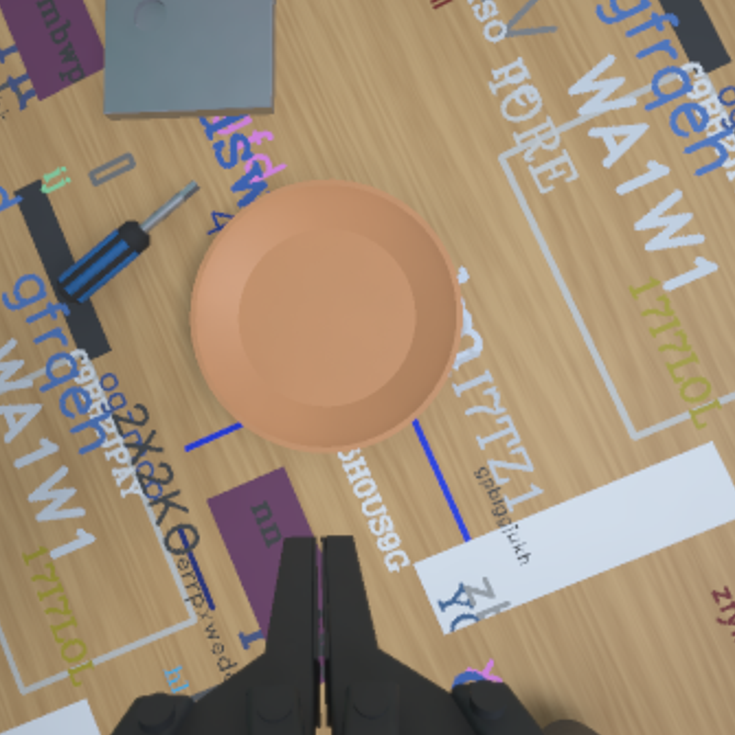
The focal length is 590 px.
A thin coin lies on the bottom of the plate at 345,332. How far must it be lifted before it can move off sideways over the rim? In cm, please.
1.1 centimeters
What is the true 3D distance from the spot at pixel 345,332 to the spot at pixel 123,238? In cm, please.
12.5 centimeters
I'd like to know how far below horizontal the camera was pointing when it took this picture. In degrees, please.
88 deg
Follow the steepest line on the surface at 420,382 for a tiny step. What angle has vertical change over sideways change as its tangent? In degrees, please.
30 deg
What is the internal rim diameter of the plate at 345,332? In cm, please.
13.2 centimeters
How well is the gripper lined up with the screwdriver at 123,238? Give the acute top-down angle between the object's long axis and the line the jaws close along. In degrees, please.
37 deg
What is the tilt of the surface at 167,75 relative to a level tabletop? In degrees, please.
0 deg
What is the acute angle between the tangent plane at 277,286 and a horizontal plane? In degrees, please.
0 deg
